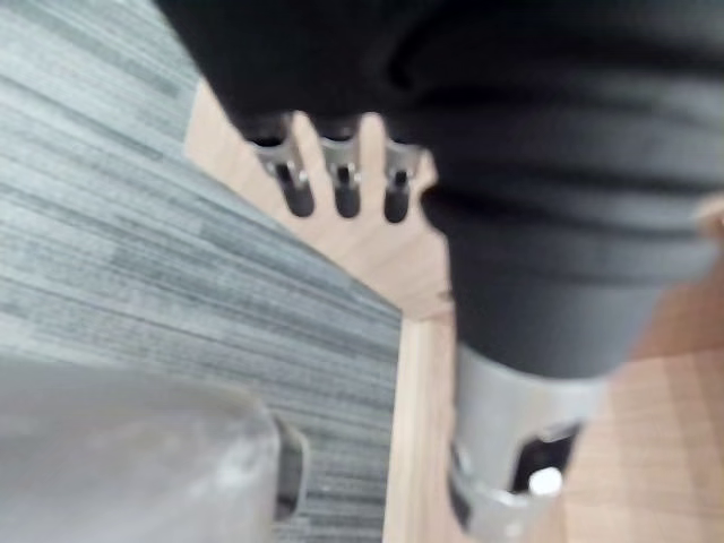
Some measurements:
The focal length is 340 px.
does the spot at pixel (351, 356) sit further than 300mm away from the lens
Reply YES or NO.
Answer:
YES
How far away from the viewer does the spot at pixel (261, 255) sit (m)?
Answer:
0.510m
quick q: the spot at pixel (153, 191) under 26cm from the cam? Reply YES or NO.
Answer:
NO
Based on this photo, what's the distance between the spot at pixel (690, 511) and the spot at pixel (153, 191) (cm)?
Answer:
86.8cm
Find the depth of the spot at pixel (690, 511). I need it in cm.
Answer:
47.5cm
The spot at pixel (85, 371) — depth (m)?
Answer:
0.068m
